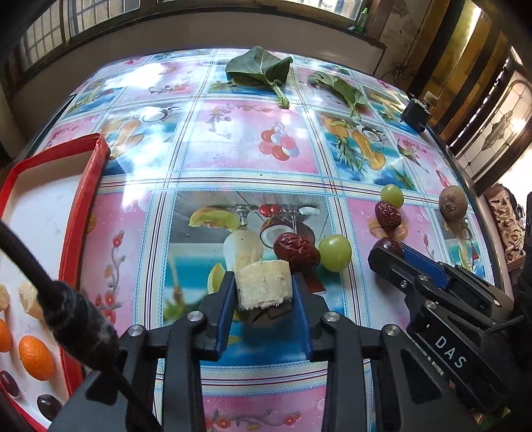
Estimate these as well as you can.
If a torch held at the camera lights two identical objects, which ends up lit more strongly, the brown fruit located at (386,215) or the pale cut banana chunk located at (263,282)?
[a] the pale cut banana chunk
[b] the brown fruit
Answer: a
Rebuilding this photo as paper cutout layers, should the pale cut banana chunk be placed in front of the brown fruit located at (386,215)?
[a] yes
[b] no
Answer: a
If you stood facing the lens, would the brown fruit located at (386,215) be on your right compared to the pale cut banana chunk?
[a] no
[b] yes
Answer: a
After mirroring the image left-to-right, would the brown fruit located at (386,215) sit to the left or right of the pale cut banana chunk?
[a] left
[b] right
Answer: a
